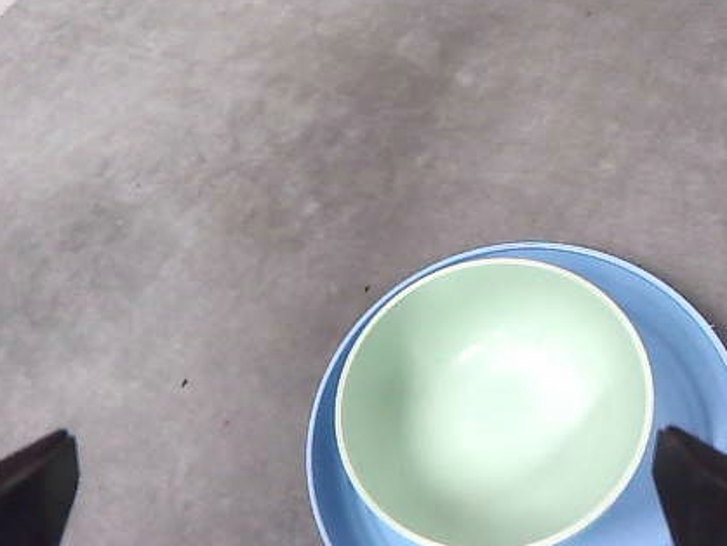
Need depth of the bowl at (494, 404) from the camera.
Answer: Somewhere near 38.9 centimetres.
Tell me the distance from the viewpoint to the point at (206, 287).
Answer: Looks like 49.6 centimetres.
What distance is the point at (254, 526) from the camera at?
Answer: Maybe 40.1 centimetres.
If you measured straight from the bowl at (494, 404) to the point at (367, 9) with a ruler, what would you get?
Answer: Straight line: 34.2 centimetres.
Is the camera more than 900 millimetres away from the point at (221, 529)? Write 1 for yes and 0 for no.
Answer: 0
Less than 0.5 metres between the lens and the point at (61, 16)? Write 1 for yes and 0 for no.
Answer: 0
